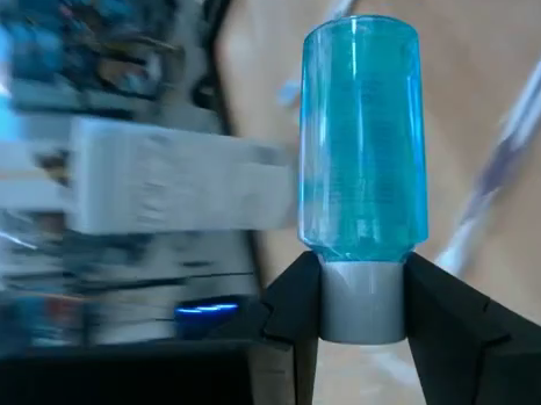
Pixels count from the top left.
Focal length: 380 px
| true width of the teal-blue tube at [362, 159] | 3 centimetres. |
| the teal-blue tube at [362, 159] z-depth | 10 centimetres. |
